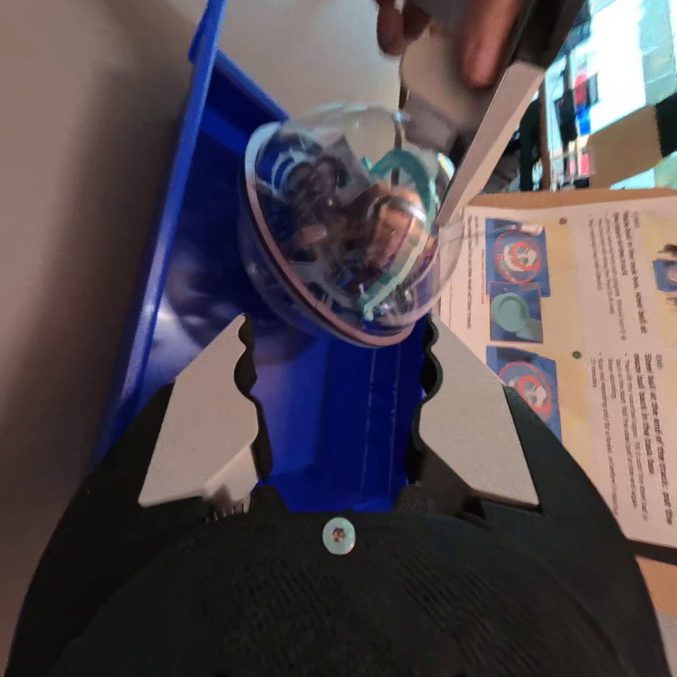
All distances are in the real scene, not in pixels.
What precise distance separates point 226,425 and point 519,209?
0.333m

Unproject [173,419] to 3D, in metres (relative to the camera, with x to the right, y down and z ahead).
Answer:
(-0.044, 0.022, 0.075)

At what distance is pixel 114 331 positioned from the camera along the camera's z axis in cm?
17.2

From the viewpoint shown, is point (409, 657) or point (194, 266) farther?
point (194, 266)

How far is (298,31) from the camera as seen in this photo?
0.294 m

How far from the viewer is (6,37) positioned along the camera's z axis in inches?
5.70

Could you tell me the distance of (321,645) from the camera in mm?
39

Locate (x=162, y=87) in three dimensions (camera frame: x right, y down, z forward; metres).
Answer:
(-0.122, -0.174, 0.197)

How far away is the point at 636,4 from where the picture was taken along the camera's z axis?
3732 millimetres

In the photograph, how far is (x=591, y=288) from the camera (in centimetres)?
25.1

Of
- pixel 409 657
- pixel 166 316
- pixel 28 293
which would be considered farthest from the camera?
pixel 166 316

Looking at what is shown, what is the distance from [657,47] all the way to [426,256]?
21.541 feet

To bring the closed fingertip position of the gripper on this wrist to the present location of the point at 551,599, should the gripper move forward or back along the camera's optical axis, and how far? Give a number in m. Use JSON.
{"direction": "back", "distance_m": 0.110}

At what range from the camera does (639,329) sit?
23.4cm

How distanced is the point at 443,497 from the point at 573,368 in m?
0.244

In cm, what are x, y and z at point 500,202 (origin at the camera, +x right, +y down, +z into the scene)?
(16.6, -13.9, 29.1)

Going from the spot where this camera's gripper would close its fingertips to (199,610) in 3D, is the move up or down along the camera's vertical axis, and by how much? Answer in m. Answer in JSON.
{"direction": "down", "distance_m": 0.054}

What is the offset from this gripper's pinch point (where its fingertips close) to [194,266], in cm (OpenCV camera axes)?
(-10.4, -3.8, 5.3)

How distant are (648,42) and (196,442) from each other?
6.741 metres

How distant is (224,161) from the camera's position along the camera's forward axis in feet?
0.740

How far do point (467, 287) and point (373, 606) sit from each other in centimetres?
26.6

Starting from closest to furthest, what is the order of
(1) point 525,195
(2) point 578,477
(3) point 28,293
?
(2) point 578,477
(3) point 28,293
(1) point 525,195

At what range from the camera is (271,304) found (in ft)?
0.615

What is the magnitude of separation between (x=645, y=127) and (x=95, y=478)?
6.908 feet

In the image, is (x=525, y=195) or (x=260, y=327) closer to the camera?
(x=260, y=327)

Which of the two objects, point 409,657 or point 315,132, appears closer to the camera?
point 409,657

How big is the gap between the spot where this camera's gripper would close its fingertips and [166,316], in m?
0.121
